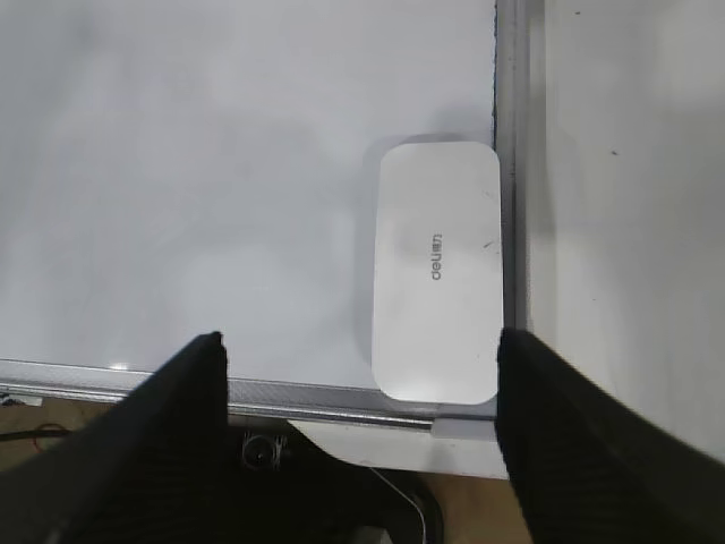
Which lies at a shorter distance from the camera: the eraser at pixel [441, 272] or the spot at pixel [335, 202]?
eraser at pixel [441, 272]
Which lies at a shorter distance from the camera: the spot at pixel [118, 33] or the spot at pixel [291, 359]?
spot at pixel [291, 359]
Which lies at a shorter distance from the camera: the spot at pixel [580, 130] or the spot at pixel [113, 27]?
spot at pixel [580, 130]
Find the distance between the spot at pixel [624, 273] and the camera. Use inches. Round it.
11
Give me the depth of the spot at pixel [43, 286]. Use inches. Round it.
13
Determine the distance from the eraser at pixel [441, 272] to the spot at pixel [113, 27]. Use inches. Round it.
11
